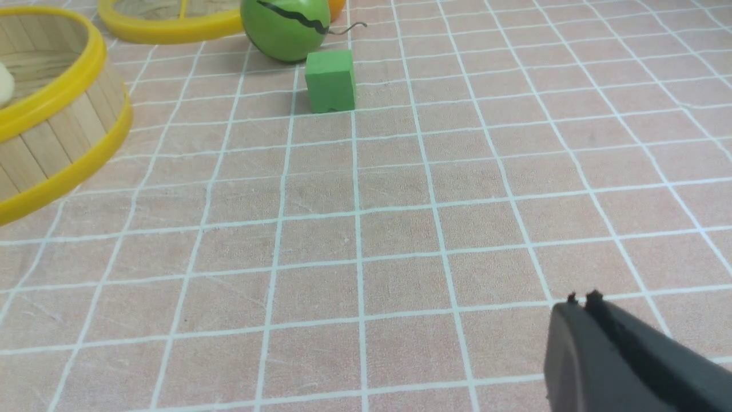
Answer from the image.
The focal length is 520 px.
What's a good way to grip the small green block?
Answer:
Gently, by two opposite sides
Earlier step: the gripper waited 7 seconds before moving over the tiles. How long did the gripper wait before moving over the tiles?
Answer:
It waited 7 seconds.
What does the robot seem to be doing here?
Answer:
It seems to be picking up or moving small objects on a tiled surface.
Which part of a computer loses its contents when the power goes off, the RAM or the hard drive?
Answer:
The RAM
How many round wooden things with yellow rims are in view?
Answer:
There are two of them.
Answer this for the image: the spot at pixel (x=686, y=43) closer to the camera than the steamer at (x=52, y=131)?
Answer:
No.
